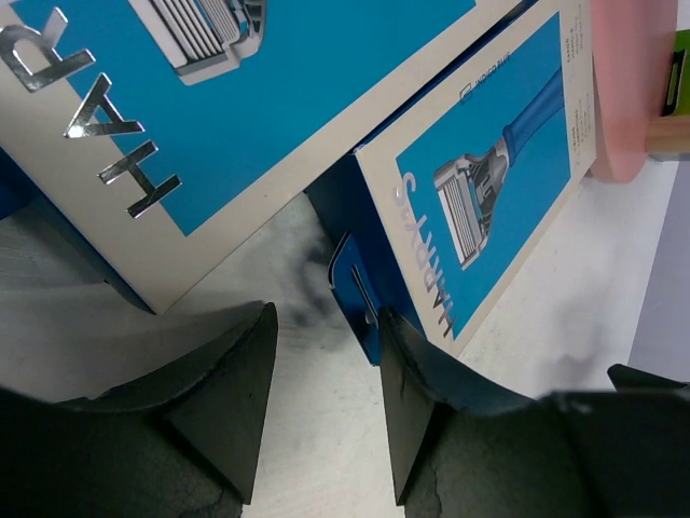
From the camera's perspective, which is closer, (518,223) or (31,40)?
(31,40)

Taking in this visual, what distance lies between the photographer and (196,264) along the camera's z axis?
0.095 metres

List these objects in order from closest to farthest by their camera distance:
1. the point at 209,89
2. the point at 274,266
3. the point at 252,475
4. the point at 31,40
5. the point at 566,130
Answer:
the point at 31,40, the point at 209,89, the point at 252,475, the point at 274,266, the point at 566,130

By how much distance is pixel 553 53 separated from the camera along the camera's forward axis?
20.4 cm

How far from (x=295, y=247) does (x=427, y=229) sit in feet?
0.161

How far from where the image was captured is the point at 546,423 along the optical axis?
0.112 feet

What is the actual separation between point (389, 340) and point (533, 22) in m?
0.161

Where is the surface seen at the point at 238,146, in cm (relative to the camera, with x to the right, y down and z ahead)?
(-2.4, -2.7, 9.7)

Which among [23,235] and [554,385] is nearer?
[23,235]

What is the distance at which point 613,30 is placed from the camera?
0.264 metres

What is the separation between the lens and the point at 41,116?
0.071 metres

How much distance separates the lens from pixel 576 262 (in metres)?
0.388

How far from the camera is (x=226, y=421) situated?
87mm

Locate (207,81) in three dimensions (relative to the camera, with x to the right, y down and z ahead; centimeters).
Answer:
(-2.9, -3.9, 9.0)

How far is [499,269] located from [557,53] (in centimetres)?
11.0

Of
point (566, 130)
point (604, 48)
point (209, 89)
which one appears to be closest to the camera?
point (209, 89)

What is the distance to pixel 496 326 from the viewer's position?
0.959ft

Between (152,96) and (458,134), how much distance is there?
11.4 centimetres

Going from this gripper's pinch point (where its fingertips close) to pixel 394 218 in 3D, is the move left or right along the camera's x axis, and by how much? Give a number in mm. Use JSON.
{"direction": "right", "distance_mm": 22}

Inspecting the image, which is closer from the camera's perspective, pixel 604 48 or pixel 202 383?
pixel 202 383

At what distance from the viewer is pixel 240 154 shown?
3.85 inches

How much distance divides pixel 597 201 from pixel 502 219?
264mm

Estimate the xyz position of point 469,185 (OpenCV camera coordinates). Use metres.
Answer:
(0.052, -0.032, 0.173)

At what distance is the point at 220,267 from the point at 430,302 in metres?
0.081

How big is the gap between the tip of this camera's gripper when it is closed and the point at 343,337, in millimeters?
40

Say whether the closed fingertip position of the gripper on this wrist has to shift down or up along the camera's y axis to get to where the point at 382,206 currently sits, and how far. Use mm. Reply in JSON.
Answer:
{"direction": "up", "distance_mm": 35}

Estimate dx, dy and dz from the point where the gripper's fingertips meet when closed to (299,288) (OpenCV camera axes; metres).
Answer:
(-0.012, -0.008, 0.014)
